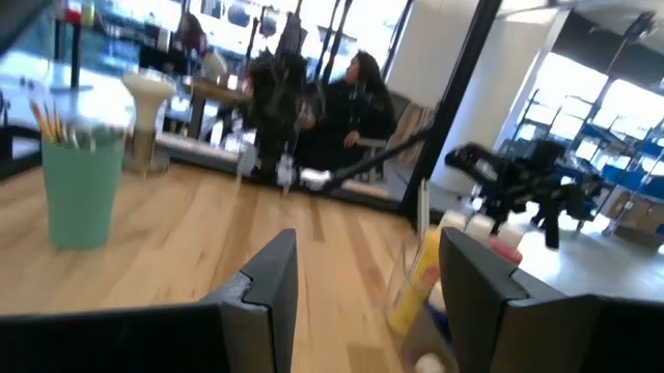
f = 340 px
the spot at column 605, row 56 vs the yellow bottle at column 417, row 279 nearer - The yellow bottle at column 417, row 279
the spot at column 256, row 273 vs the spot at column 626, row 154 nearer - The spot at column 256, row 273
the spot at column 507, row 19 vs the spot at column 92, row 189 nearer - The spot at column 92, row 189
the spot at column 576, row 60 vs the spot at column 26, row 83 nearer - The spot at column 26, row 83
